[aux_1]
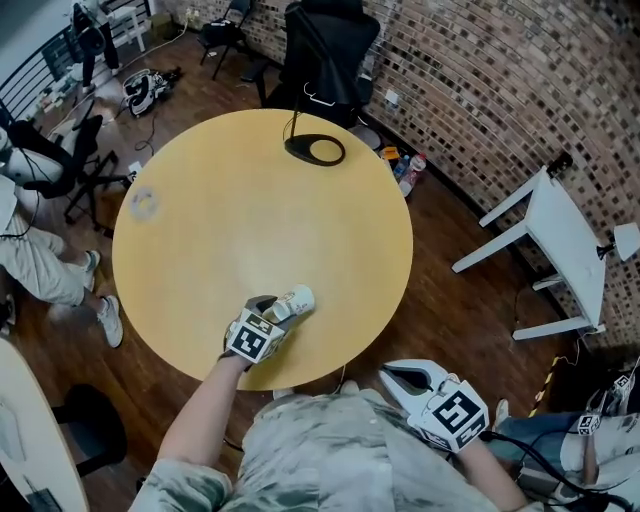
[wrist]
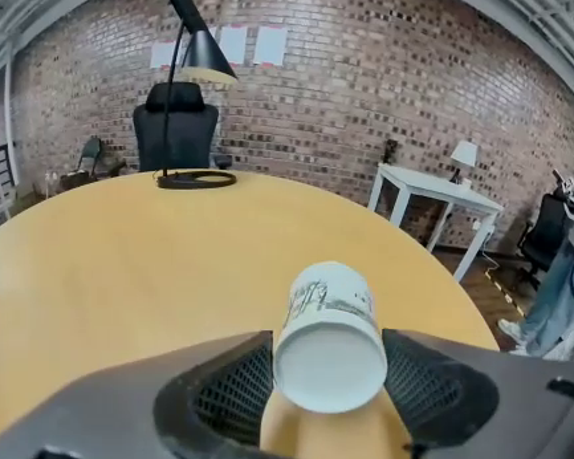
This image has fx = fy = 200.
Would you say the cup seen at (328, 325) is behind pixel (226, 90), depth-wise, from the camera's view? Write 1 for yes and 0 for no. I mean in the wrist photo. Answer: 0
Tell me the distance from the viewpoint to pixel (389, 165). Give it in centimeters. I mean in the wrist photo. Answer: approximately 141.7 cm
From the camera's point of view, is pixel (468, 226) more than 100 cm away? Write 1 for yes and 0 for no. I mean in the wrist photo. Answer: 1
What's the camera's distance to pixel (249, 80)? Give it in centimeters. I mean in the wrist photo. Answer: approximately 130.9 cm
